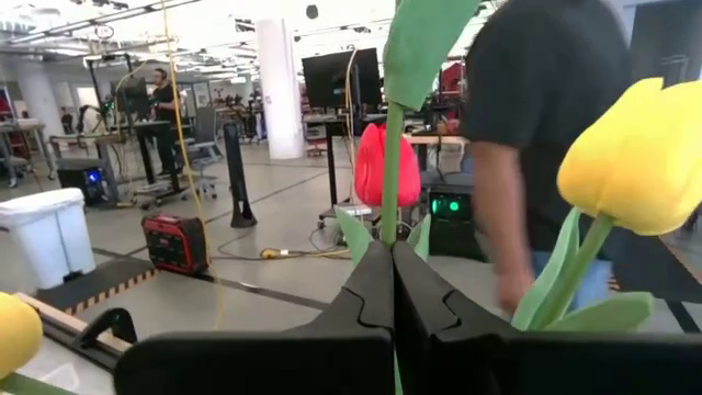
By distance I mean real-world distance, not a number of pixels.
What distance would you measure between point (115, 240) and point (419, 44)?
3.732m

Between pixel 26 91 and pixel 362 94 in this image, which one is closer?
pixel 362 94

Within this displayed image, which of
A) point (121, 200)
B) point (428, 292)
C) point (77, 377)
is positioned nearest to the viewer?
point (428, 292)

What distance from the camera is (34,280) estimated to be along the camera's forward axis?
2.336 m

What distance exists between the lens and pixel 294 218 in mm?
3505

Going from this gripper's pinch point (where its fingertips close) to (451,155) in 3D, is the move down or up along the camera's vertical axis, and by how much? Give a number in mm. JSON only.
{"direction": "up", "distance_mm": 365}

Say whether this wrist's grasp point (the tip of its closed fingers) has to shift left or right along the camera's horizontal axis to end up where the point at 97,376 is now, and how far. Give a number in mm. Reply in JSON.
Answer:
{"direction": "left", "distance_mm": 337}

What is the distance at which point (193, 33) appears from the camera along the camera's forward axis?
4.770m

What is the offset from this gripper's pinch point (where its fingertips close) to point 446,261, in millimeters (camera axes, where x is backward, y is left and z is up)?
(-2405, -637, -425)

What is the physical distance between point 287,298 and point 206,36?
13.877 feet

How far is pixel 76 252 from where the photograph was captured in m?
2.424

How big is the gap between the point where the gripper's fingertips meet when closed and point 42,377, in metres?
0.565

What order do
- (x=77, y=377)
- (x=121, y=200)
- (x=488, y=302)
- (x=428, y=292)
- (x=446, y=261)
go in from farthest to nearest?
(x=121, y=200) > (x=446, y=261) > (x=488, y=302) > (x=77, y=377) > (x=428, y=292)

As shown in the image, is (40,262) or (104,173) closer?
(40,262)

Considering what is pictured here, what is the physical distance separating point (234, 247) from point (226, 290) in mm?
666

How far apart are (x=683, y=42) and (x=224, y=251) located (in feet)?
17.497

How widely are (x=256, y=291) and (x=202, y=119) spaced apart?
2.617 metres

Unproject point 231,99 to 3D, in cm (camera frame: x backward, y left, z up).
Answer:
(-523.3, 184.2, 148.5)

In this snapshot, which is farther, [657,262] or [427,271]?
[657,262]

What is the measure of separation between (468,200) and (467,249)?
1.197 ft

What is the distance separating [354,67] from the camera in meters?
2.755

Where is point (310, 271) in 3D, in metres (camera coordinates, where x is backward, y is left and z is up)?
(-2.469, 0.314, -0.504)

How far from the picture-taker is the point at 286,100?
4.974m

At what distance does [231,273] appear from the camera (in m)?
2.486

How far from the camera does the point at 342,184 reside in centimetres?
381.9

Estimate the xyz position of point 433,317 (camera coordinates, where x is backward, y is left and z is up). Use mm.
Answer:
(-63, -14, -21)

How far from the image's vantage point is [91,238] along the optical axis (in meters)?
3.195
